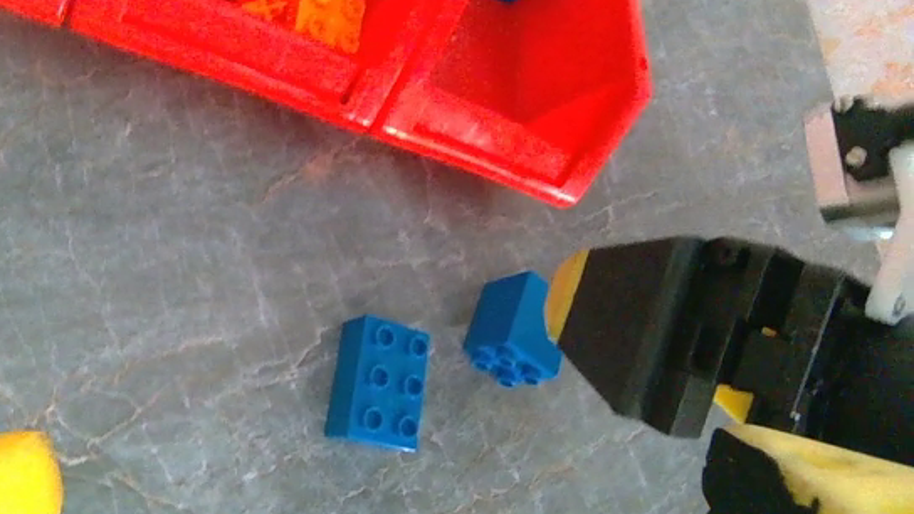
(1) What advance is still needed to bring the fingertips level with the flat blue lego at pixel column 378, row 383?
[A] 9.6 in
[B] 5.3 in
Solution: B
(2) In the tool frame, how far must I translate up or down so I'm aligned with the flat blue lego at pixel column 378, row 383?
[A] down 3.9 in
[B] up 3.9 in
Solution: A
